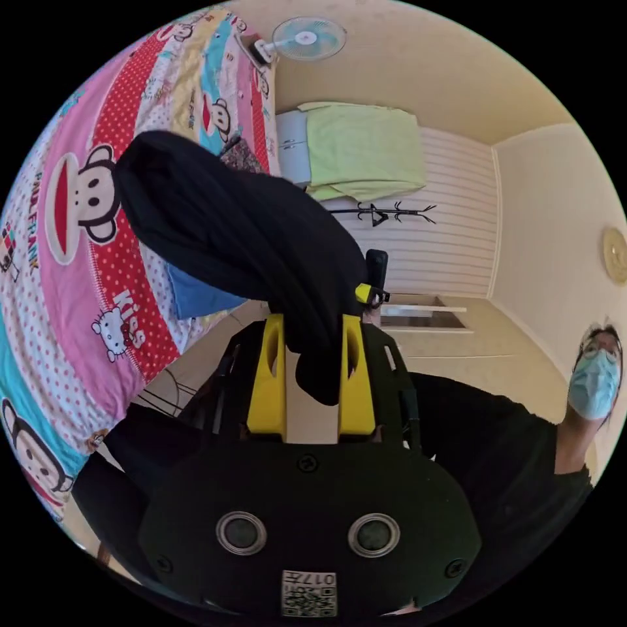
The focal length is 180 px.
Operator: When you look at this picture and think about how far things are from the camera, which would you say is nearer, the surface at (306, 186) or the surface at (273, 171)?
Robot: the surface at (273, 171)
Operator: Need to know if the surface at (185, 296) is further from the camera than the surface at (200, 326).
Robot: no
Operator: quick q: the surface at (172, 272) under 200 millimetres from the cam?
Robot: no
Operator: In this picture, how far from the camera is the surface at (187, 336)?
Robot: 419 millimetres
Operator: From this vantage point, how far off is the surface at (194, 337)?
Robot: 455 millimetres
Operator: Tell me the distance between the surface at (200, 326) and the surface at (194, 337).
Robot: 37 millimetres
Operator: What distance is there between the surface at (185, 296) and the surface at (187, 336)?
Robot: 112 millimetres
